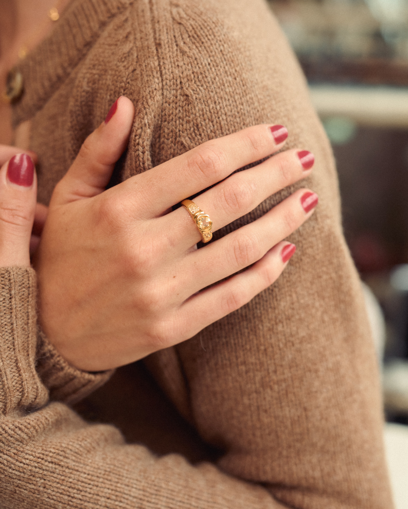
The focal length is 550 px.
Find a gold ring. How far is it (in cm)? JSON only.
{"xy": [200, 220], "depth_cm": 23.7}
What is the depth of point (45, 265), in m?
0.270
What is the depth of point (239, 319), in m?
0.274
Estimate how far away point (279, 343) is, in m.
0.271
